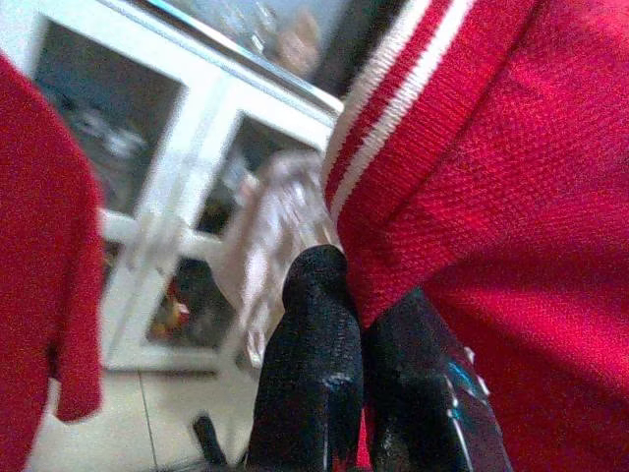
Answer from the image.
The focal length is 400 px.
The 3D distance between pixel <370, 304> and pixel <117, 157> comes to 0.945 m.
The distance between the camera and pixel <419, 431> comes out to 0.057 m.
Looking through the camera, pixel <117, 157> is about 0.875 m away.
